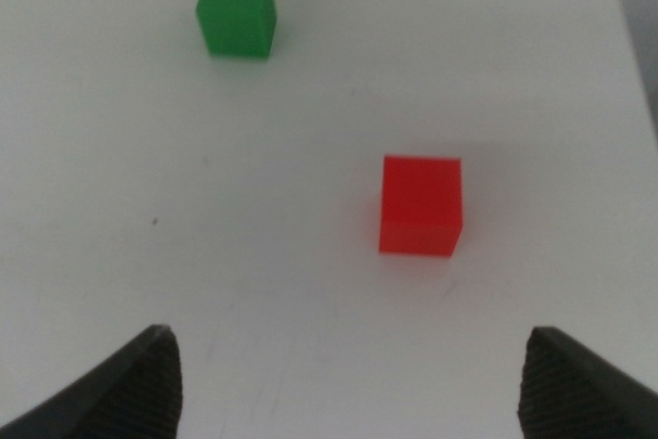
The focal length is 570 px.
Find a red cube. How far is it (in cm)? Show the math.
Pixel: (421, 182)
Endpoints: (419, 254), (424, 158)
Size in the image = √((424 - 419)² + (254 - 158)²) = 96 px
Real size ≈ 6.5 cm
Depth = focal length · real size / size in the image = 570 · 6.5 / 96 = 38.6 cm
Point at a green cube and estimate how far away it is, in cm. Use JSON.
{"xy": [236, 10], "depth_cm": 44.2}
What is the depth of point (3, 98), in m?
0.464
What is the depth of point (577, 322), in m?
0.364
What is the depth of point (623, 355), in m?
0.353
